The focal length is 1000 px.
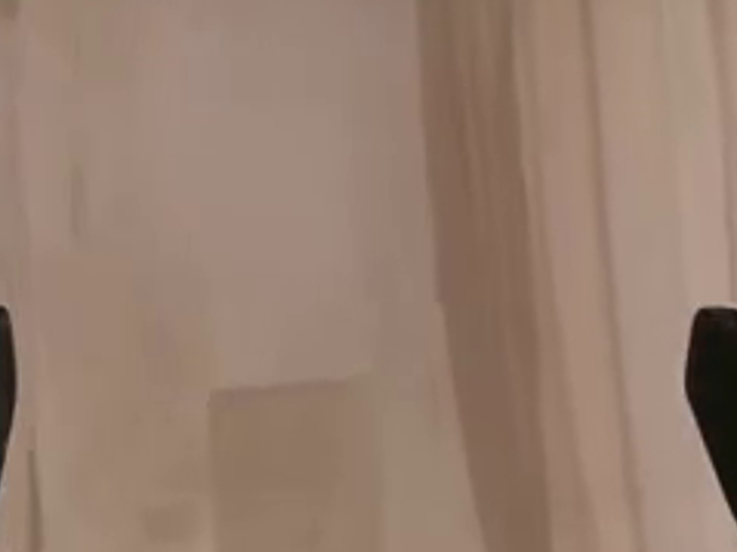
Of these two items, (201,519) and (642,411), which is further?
(642,411)

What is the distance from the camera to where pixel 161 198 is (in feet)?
0.88

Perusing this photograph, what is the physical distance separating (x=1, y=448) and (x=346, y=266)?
18.3cm

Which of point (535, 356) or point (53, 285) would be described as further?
point (535, 356)

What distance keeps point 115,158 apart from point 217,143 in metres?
0.03

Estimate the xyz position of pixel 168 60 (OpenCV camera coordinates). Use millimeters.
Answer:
(-55, -59, 268)

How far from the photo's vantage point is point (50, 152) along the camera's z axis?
0.26 m

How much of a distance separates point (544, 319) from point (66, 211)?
0.14m

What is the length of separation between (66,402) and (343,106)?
0.11 metres

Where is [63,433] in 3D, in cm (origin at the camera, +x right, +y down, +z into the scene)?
(-8.2, 4.2, 26.6)

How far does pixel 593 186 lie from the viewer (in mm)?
294

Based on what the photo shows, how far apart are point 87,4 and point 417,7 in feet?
0.30

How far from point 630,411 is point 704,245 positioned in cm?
5.3

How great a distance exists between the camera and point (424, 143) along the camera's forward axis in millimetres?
284

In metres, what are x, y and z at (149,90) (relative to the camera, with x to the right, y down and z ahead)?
(-0.060, -0.050, 0.267)

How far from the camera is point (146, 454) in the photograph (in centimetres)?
27.1

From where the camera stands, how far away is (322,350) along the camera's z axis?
28.0 cm

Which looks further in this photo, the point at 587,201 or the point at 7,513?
the point at 587,201

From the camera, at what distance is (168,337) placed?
0.27m

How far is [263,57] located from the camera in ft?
0.90

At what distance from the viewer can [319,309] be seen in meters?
0.28
